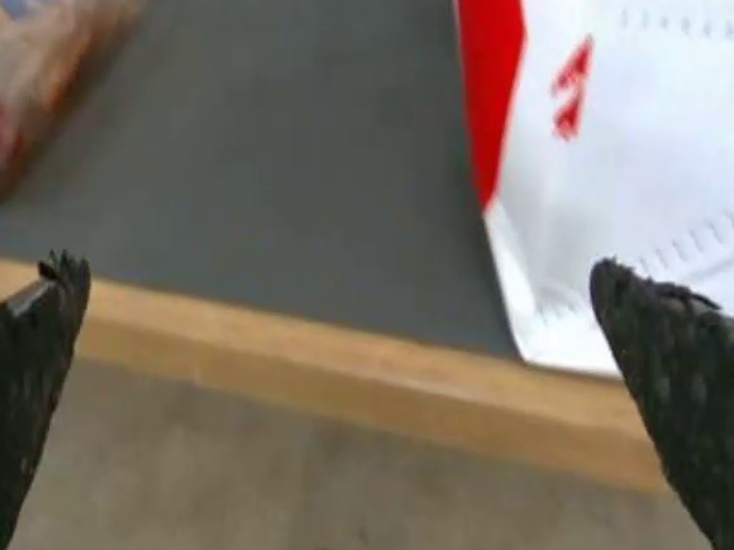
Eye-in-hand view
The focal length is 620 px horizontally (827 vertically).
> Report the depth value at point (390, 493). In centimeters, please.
about 105.7 cm
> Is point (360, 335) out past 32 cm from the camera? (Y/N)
N
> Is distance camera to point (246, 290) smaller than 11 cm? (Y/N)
N
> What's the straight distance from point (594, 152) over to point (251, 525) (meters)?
about 0.912 m
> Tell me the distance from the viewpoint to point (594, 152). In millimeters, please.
about 206 mm
